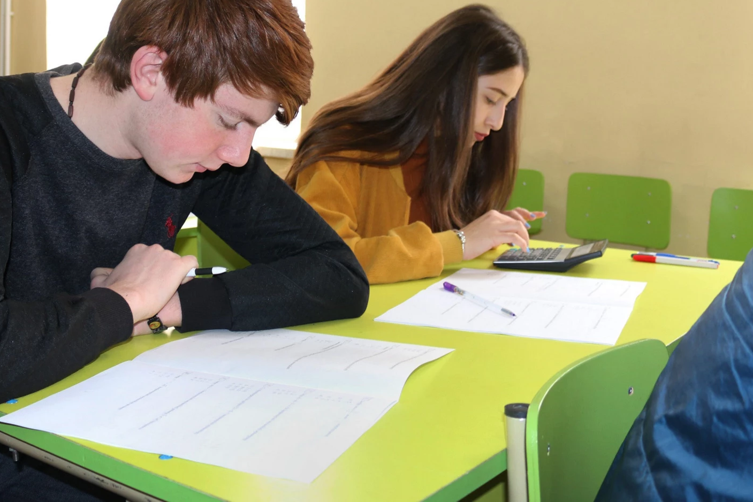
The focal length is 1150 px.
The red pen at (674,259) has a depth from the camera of 6 feet.
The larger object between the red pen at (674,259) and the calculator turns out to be the calculator.
